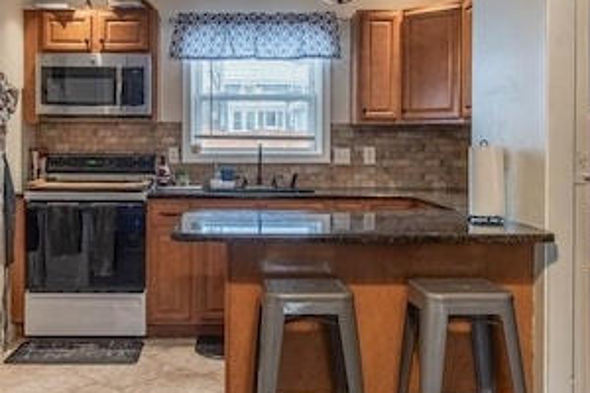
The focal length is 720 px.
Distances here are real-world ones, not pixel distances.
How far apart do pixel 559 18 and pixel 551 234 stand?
77 cm

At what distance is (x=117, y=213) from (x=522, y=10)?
2616mm

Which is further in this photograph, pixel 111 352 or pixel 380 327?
pixel 111 352

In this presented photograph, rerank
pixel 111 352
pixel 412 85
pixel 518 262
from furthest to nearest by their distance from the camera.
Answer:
pixel 412 85 → pixel 111 352 → pixel 518 262

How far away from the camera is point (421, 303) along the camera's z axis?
2.48m

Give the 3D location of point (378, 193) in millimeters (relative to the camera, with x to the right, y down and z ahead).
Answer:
(558, -21, 5046)

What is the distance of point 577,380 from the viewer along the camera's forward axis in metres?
2.76

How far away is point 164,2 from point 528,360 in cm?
353

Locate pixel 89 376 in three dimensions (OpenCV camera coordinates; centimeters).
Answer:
(-111, 97, 378)

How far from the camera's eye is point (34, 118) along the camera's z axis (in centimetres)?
473

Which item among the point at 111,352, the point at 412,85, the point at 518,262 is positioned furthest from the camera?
the point at 412,85

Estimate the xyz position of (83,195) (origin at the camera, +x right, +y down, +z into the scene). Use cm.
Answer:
(-133, -1, 438)

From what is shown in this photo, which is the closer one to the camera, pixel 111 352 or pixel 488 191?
pixel 488 191

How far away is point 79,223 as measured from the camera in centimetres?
435

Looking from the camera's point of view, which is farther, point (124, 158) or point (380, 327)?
point (124, 158)

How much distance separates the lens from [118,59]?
4.81 meters

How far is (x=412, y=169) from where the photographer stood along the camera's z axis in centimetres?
532

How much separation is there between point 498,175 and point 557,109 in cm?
35

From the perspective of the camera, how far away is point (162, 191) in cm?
455

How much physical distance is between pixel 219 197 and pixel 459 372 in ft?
7.09

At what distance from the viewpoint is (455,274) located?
2.77m

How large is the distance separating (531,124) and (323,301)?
3.67 feet

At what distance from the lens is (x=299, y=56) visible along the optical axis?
5048mm
